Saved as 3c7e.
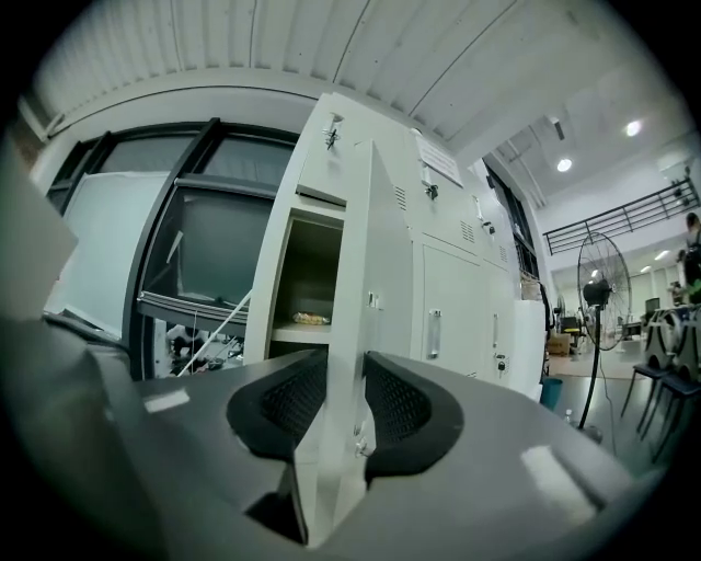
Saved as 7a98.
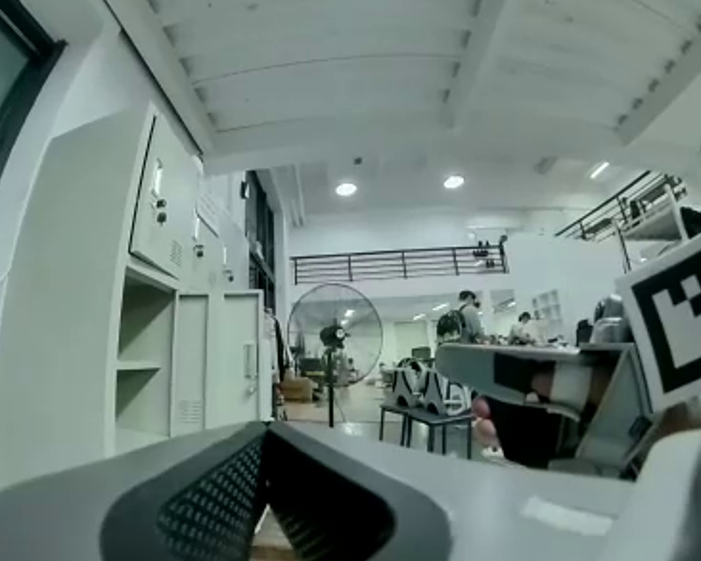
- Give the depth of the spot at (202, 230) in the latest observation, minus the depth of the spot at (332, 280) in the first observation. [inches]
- 8.9 in
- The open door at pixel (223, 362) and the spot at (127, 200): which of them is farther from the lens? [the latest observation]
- The open door at pixel (223, 362)
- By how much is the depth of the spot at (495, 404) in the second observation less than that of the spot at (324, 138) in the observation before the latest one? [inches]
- 4.1 in
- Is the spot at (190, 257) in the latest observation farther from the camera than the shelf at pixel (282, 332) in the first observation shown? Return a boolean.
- True
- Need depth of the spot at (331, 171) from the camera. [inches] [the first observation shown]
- 11.4 in
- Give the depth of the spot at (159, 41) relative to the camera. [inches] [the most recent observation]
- 42.9 in
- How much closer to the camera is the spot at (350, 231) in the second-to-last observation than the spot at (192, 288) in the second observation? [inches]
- 27.5 in
